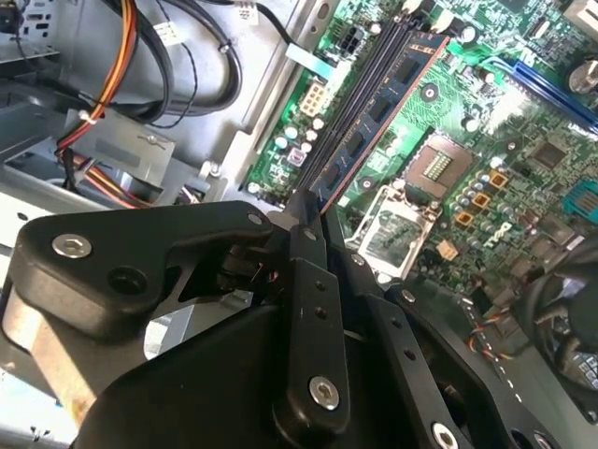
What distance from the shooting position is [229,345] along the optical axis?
0.237 ft

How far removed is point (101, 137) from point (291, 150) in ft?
0.389

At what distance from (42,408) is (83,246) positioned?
0.473ft

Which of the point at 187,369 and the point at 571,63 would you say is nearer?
the point at 187,369

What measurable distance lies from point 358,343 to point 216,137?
22.0cm

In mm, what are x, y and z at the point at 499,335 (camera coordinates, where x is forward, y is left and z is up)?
(292, -161, -89)

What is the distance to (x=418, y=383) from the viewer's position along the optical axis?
7.3 centimetres

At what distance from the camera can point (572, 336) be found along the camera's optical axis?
8.99 inches

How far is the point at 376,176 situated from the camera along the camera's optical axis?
27.5 cm

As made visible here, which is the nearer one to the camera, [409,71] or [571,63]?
[409,71]

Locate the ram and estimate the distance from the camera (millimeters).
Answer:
[379,108], 146 millimeters

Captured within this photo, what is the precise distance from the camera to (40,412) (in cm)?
16.6

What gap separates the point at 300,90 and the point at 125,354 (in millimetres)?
213

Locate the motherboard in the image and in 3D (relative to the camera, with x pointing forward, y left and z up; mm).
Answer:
(523, 158), at (269, -166, 48)

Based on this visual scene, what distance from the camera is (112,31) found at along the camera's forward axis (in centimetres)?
23.7

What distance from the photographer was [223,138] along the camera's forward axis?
274 mm

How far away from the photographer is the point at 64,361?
2.43 inches

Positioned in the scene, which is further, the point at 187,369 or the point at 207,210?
the point at 207,210

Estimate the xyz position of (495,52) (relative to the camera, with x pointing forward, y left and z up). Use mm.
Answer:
(233, -126, 109)
